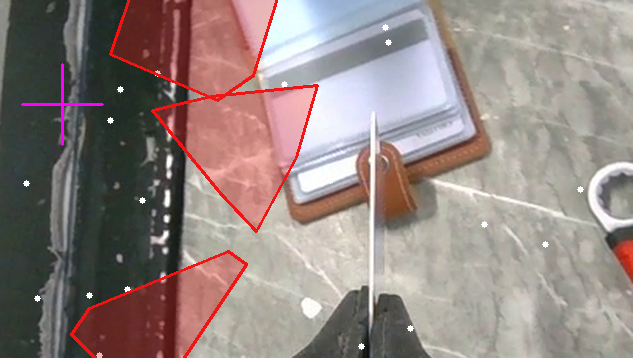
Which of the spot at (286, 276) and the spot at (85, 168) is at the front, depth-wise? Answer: the spot at (286, 276)
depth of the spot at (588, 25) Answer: approx. 12.4 inches
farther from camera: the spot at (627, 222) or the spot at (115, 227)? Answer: the spot at (115, 227)
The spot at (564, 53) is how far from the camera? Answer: approx. 12.4 inches
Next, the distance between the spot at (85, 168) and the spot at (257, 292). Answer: approx. 5.2 inches
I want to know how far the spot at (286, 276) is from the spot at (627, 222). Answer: approx. 6.5 inches
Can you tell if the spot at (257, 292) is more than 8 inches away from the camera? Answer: yep
